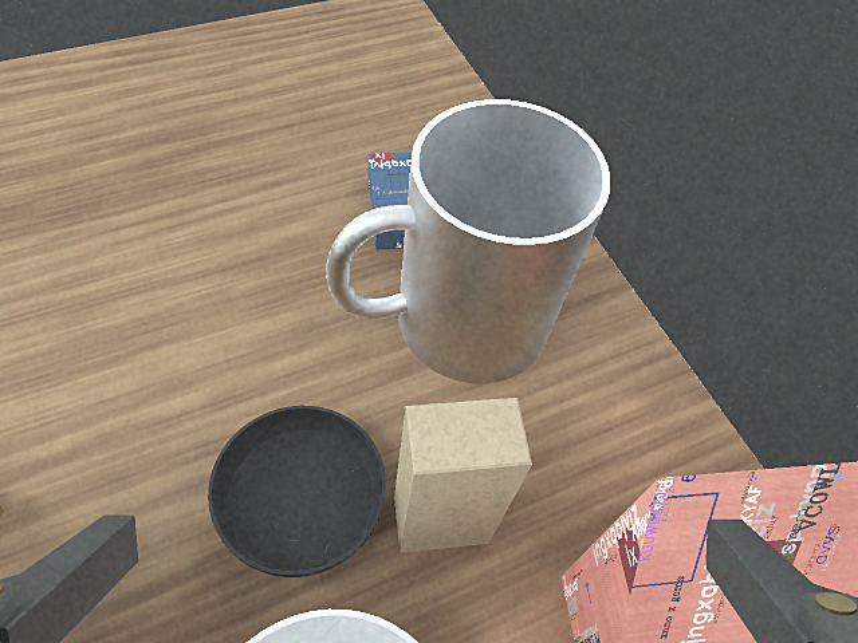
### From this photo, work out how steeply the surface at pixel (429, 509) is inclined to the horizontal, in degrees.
90

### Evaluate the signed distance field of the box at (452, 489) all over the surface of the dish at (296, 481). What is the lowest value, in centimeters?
0.4

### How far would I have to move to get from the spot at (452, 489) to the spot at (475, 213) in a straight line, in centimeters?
16.5

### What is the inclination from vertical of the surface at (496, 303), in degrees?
0

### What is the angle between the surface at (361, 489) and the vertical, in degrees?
90

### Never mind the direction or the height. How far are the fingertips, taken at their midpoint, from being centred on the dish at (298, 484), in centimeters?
7.9

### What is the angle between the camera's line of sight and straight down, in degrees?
33

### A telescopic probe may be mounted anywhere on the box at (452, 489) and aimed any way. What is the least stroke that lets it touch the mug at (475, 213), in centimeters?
5.5

